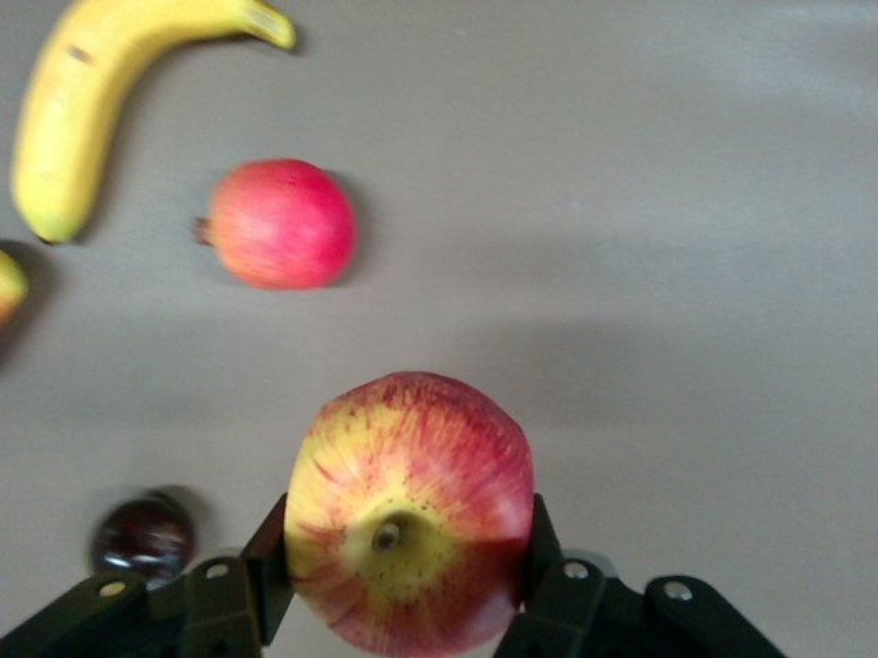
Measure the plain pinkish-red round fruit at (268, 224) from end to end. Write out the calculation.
Actual size: about 7.7 cm
Edges: (207, 224), (354, 224)
Apparent size = 354 - 207 = 147 px
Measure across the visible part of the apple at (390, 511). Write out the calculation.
Actual size: about 6.0 cm
Edges: (287, 497), (529, 531)
Apparent size = sqrt((529 - 287)^2 + (531 - 497)^2) = 244 px
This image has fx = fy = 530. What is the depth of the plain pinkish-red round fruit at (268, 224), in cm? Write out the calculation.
Depth = focal length * actual size / apparent size = 530 * 7.7 / 147 = 27.8 cm
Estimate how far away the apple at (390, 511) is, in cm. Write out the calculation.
Depth = focal length * actual size / apparent size = 530 * 6.0 / 244 = 13.0 cm
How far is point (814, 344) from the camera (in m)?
0.38
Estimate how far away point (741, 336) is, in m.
0.37
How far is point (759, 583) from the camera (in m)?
0.41
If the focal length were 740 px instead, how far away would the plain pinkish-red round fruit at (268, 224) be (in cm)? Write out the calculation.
Depth = focal length * actual size / apparent size = 740 * 7.7 / 147 = 38.8 cm
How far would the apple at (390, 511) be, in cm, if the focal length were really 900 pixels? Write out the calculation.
Depth = focal length * actual size / apparent size = 900 * 6.0 / 244 = 22.1 cm
